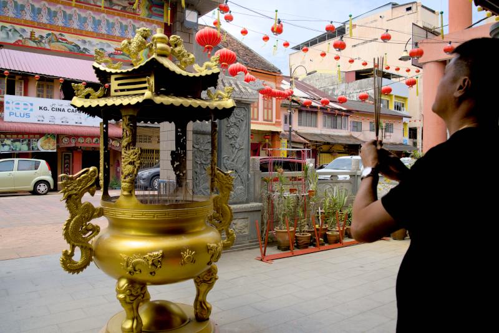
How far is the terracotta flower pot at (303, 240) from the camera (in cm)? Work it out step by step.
Endpoints: (294, 237), (311, 237)
Physical size: about 25.9 cm
Size in the image = 311 - 294 = 17 px
Focal length: about 380 px
Depth = focal length * physical size / size in the image = 380 * 25.9 / 17 = 578.9 cm
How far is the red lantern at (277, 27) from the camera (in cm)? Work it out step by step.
Endpoints: (277, 19), (277, 35)
Physical size: about 35.0 cm
Size in the image = 35 - 19 = 16 px
Depth = focal length * physical size / size in the image = 380 * 35.0 / 16 = 831.2 cm
